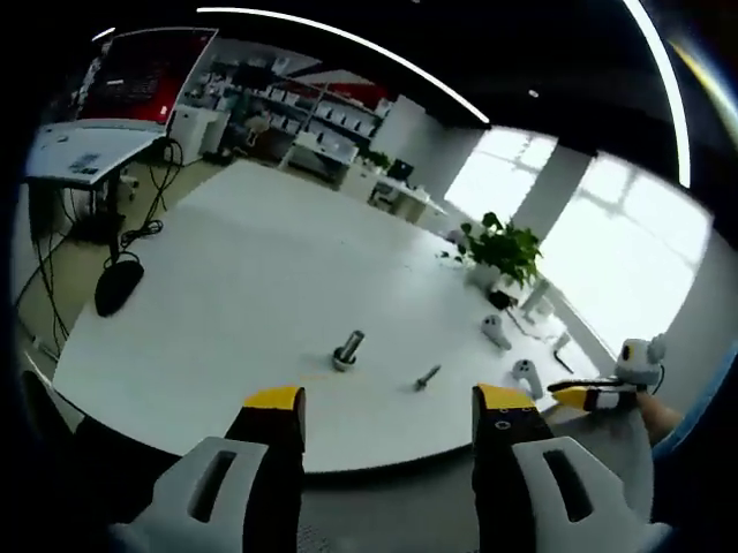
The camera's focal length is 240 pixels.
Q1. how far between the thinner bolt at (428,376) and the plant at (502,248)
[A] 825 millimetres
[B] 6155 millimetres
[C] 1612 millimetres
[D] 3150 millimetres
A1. A

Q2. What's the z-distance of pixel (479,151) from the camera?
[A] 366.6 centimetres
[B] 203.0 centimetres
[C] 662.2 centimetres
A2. A

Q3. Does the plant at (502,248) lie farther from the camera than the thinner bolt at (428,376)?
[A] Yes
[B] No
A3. A

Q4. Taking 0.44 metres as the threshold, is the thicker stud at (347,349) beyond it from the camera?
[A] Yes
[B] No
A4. B

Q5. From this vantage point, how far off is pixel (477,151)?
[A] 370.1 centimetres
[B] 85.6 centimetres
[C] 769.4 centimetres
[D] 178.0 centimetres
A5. A

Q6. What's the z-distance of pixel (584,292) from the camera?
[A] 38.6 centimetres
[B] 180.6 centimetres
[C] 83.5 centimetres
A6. B

